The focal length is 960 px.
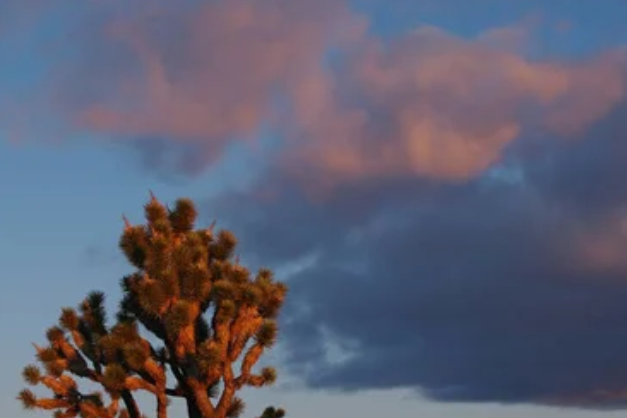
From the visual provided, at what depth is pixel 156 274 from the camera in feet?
50.1

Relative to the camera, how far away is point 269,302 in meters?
16.3

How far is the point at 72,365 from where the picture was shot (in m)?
16.2

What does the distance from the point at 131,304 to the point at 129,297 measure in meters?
0.16

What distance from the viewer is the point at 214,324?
51.9 ft

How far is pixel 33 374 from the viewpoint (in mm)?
16102

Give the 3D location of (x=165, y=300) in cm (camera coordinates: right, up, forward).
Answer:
(-236, -146, 1519)

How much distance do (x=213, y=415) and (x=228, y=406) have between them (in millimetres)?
421

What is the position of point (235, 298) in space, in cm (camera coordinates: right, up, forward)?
(-126, -146, 1546)

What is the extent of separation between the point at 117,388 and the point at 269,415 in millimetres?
6502

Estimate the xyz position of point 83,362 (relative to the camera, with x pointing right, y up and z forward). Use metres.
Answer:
(-3.99, -2.66, 16.42)

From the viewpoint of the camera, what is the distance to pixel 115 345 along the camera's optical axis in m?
15.0

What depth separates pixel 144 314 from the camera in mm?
16163

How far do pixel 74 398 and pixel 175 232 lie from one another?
3.35 meters

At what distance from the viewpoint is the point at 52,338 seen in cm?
1648

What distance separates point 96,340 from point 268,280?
3058 mm

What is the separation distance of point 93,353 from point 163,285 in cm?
238

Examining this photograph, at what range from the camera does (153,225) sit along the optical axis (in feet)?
52.8
